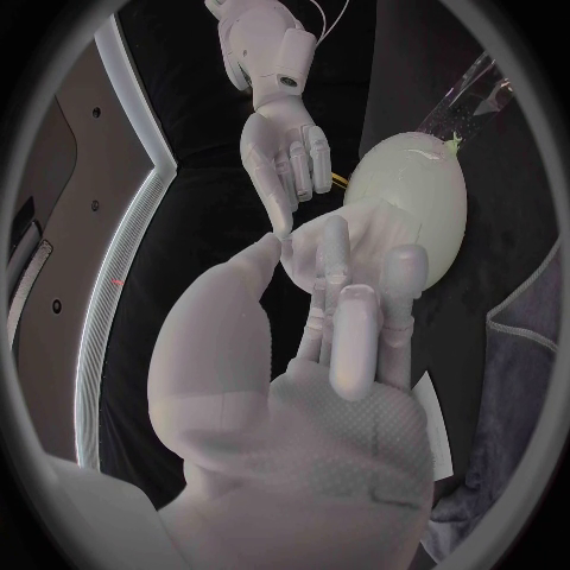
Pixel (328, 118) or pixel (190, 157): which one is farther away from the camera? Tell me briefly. Pixel (190, 157), I'd say.
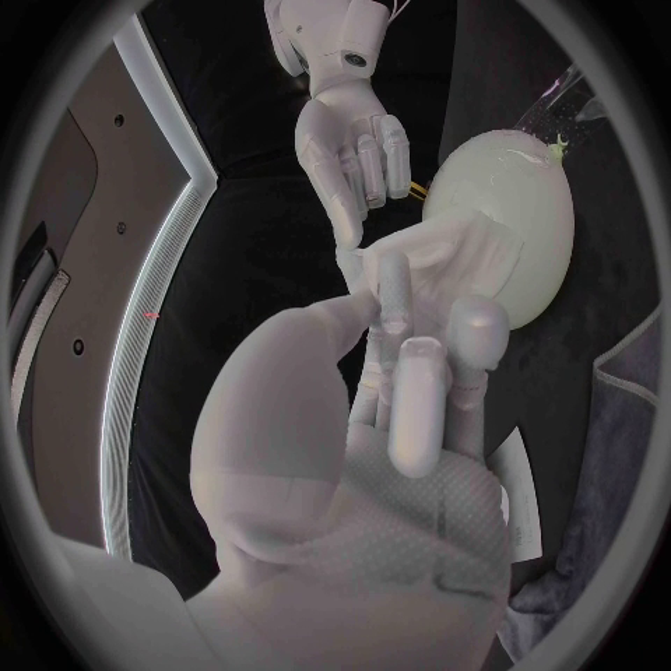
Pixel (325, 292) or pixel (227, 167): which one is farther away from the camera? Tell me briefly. Pixel (227, 167), I'd say.
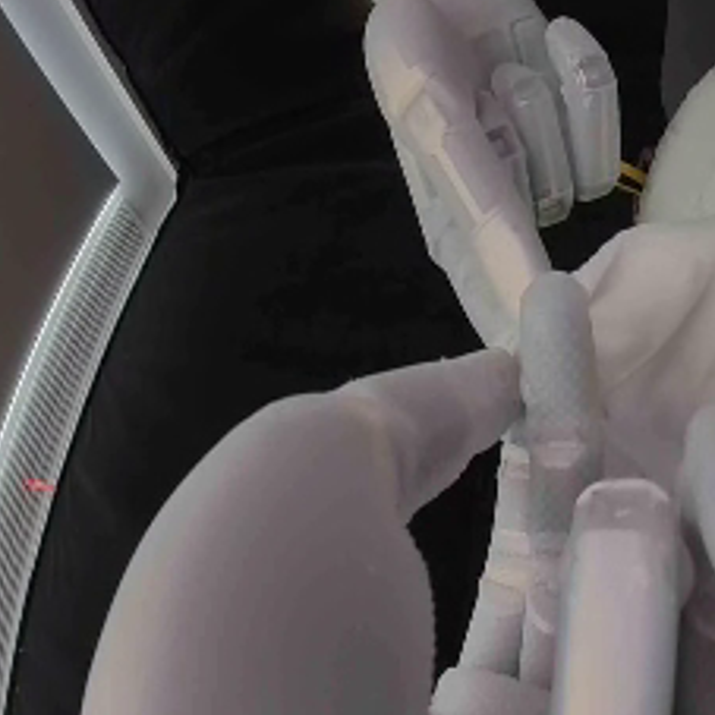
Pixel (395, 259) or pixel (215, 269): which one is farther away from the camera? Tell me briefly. Pixel (215, 269), I'd say.
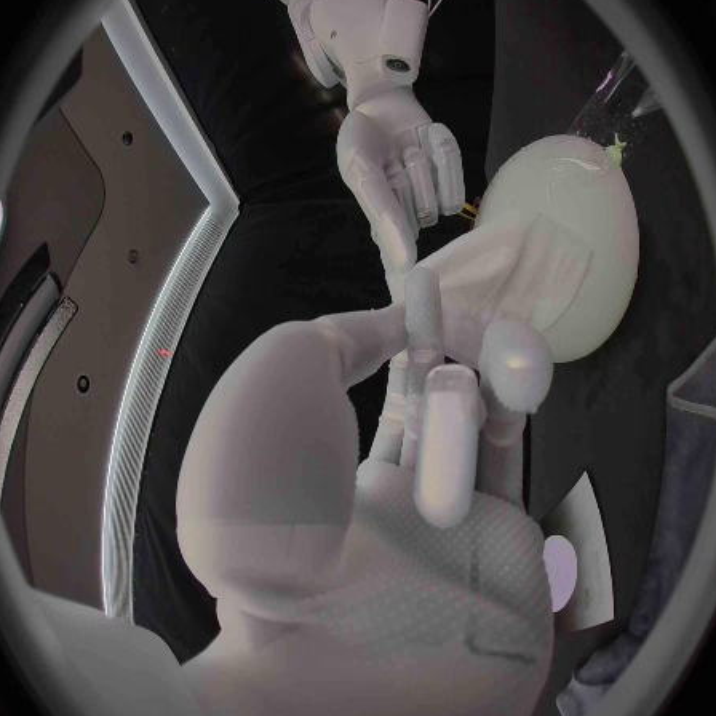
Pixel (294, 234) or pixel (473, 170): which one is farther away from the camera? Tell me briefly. Pixel (294, 234), I'd say.
